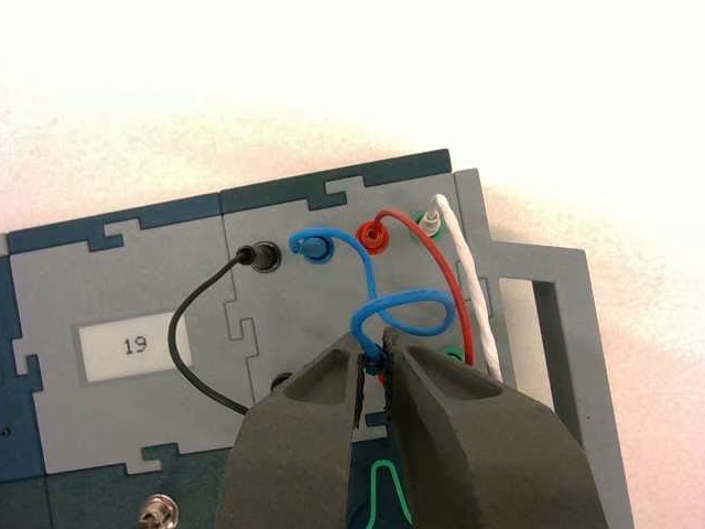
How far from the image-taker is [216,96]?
9.53 inches

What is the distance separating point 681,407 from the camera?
26.4 cm

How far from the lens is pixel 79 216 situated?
0.247m

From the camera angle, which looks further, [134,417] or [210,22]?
[210,22]

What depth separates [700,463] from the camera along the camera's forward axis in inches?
10.38

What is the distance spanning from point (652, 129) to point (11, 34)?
1.136 feet

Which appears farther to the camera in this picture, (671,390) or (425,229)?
(671,390)

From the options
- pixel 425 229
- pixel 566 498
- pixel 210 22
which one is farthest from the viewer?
pixel 210 22

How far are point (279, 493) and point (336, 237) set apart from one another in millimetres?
132

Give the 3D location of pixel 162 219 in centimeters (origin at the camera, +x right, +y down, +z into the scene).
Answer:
(-8.3, -2.0, 20.2)

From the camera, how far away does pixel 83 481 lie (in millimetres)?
203

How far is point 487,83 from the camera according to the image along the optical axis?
0.802 feet

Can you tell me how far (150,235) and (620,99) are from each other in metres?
0.247

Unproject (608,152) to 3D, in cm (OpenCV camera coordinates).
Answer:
(14.0, -6.1, 25.8)

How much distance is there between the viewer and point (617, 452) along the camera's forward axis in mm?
195

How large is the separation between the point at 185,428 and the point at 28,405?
2.88 inches

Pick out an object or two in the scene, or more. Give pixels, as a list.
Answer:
- thin looped blue wire (403, 298)

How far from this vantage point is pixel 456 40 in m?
0.242
